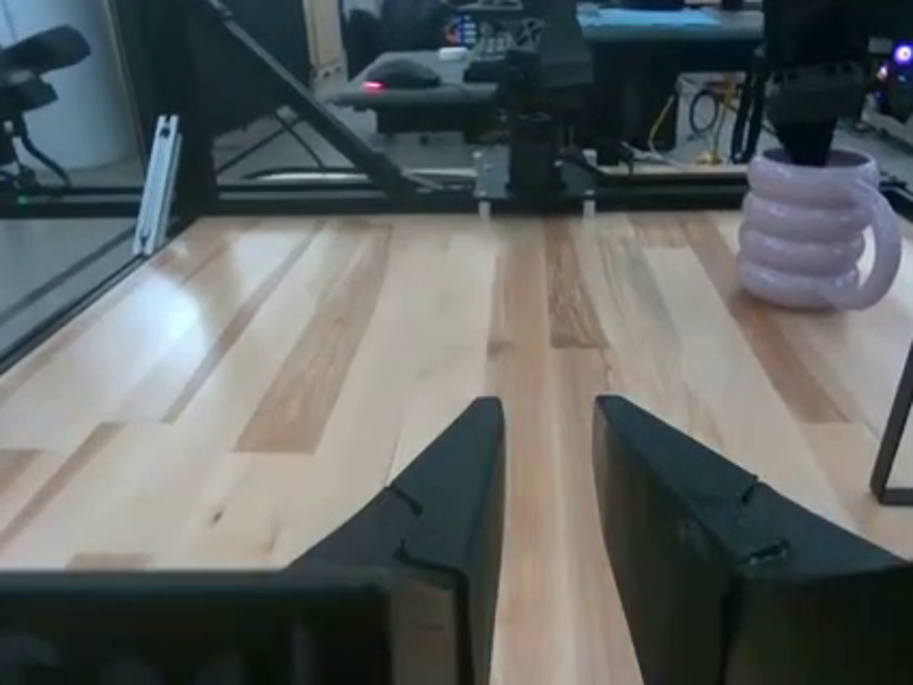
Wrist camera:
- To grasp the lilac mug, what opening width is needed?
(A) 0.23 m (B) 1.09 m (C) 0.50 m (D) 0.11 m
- D
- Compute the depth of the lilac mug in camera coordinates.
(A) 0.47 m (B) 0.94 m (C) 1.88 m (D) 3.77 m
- A
